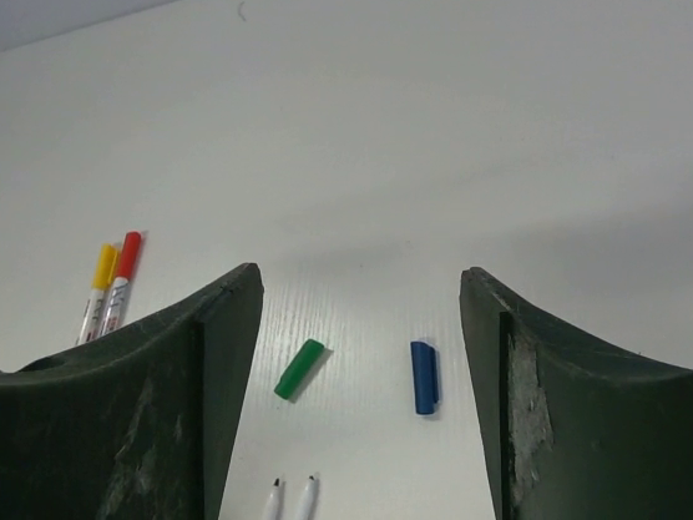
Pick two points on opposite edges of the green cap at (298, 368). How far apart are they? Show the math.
Actual size ≈ 4.1 cm
Endpoints: (279, 396), (317, 342)
Size in the image = √((317 - 279)² + (396 - 342)²) = 66 px
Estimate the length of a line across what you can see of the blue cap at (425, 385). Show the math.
Actual size ≈ 4.2 cm
Endpoints: (422, 341), (428, 415)
Size in the image = √((428 - 422)² + (415 - 341)²) = 74 px
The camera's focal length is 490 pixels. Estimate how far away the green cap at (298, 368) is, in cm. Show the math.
Depth = focal length × actual size / size in the image = 490 × 4.1 / 66 = 30.4 cm
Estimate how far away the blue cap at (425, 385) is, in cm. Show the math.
Depth = focal length × actual size / size in the image = 490 × 4.2 / 74 = 27.8 cm
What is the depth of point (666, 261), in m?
0.286
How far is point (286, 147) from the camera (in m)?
0.425
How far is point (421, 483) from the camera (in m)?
0.269
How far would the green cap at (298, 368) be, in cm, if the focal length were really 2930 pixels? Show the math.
Depth = focal length × actual size / size in the image = 2930 × 4.1 / 66 = 182.0 cm
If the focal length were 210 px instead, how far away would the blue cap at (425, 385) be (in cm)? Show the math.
Depth = focal length × actual size / size in the image = 210 × 4.2 / 74 = 11.9 cm
